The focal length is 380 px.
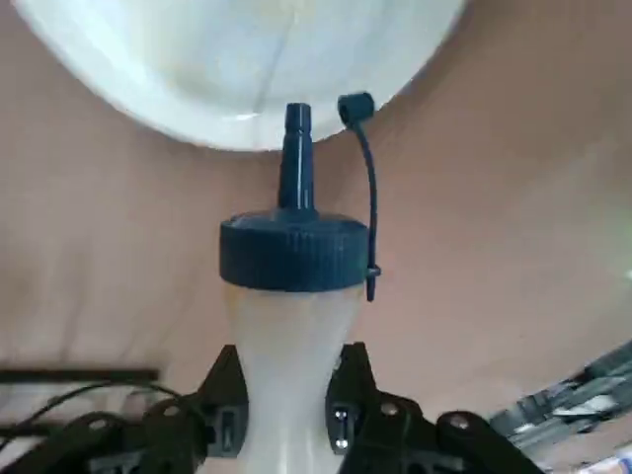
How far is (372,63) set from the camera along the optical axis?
18.8 centimetres

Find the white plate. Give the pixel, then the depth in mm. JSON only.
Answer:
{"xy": [247, 69], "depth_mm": 188}

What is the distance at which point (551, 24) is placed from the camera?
211 mm

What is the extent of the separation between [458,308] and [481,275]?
5.8 centimetres

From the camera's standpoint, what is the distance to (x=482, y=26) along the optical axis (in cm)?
20.3

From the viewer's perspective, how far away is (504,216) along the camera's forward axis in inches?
12.82

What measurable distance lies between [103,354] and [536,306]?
0.481 metres

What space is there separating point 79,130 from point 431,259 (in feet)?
0.922

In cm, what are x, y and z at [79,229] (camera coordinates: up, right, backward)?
(0.7, -15.2, -24.1)

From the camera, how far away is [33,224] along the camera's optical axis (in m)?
0.231

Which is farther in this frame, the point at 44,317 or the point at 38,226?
the point at 44,317

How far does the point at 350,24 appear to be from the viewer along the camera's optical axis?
0.595 ft

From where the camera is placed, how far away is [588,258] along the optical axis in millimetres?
411

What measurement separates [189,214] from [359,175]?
117mm

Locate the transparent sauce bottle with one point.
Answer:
(290, 326)

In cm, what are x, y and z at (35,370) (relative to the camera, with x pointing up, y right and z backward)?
(-11.6, -25.4, -33.9)

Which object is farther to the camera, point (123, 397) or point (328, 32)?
point (123, 397)

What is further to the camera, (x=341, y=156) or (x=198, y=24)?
(x=341, y=156)

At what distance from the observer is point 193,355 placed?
37.7cm
